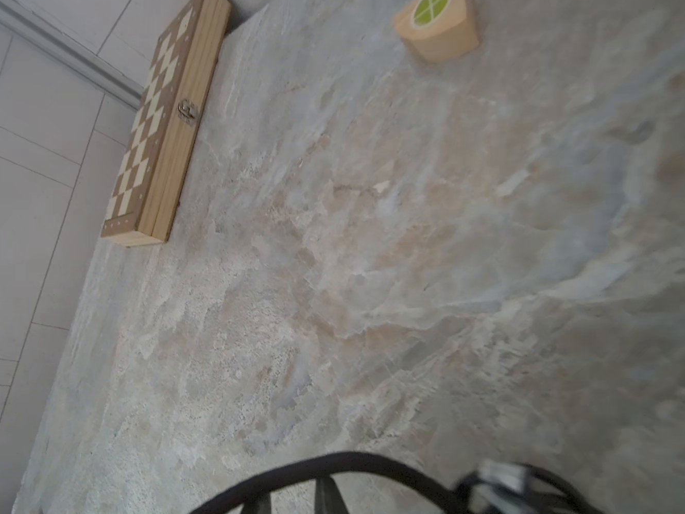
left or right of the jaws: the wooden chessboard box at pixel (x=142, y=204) Compared with the jaws, the wooden chessboard box at pixel (x=142, y=204) is off to the left.
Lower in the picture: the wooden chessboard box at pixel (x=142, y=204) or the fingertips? In the picture, the fingertips appear lower than the wooden chessboard box at pixel (x=142, y=204).
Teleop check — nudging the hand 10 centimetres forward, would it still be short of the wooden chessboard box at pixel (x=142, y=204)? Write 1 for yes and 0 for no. 1
